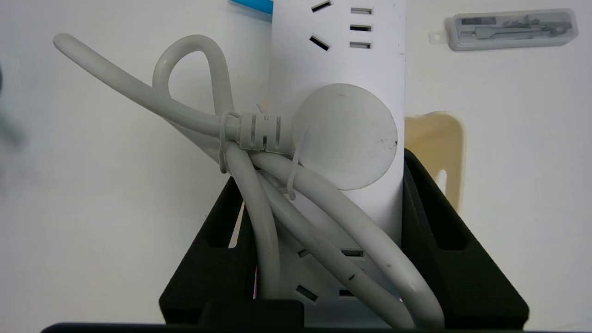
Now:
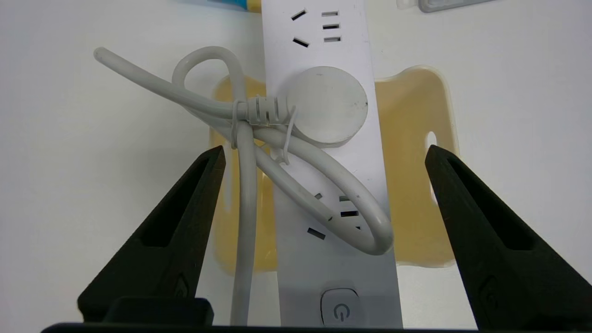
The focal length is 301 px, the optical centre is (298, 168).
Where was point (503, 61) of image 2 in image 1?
[520, 103]
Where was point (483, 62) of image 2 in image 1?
[502, 101]
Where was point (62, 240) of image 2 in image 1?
[101, 207]
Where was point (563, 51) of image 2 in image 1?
[577, 102]
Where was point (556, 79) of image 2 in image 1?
[568, 126]
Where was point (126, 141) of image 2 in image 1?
[171, 128]
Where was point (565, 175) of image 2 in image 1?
[567, 215]
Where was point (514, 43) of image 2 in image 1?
[533, 89]
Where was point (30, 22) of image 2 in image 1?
[104, 14]
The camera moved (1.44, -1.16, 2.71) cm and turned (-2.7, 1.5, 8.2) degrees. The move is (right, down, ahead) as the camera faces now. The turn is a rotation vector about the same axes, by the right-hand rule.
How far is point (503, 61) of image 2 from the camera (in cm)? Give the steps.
In image 1: (520, 103)
Lens distortion: small
Corrected for the turn = (520, 103) rotated by (2.7, -1.5, -8.2) degrees = (499, 59)
Shift in x = 499 - 503 = -4 px, too small to triangulate
Depth by eye ≈ 28.7 cm
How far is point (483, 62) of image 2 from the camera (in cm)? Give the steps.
In image 1: (502, 101)
Lens distortion: small
Corrected for the turn = (502, 101) rotated by (2.7, -1.5, -8.2) degrees = (481, 59)
Shift in y = 59 - 62 = -3 px, too small to triangulate
Depth by eye ≈ 28.7 cm
